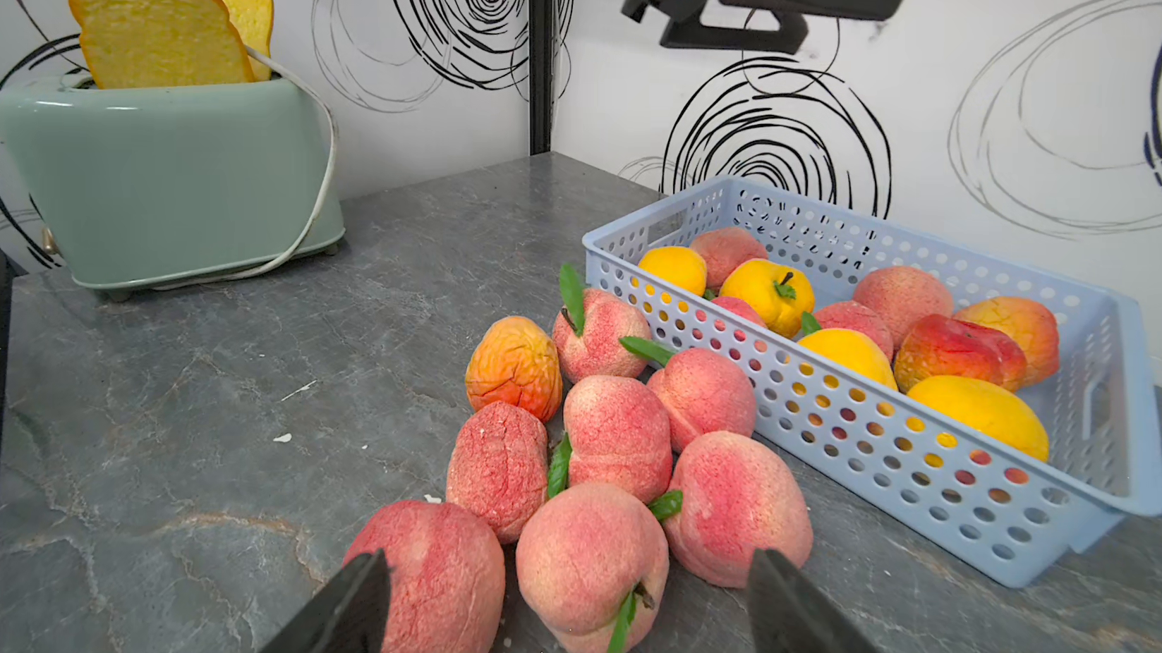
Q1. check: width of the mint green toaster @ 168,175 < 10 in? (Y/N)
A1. Y

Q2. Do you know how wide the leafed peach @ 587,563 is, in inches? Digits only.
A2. 2.5

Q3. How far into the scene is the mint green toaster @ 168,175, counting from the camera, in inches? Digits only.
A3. 15.9

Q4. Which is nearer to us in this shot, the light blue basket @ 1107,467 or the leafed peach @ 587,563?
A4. leafed peach

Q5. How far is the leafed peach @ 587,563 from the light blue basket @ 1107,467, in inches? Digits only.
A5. 10.9

